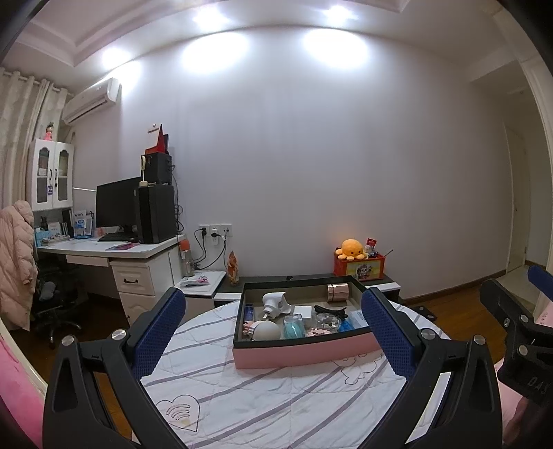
From where the picture was taken, the surface at column 160, row 201 is about 1.23m away.
From where the picture was taken, the surface at column 213, row 169 is about 1.44m away.
The range from the camera to the surface at column 303, row 117 is 1.38m.
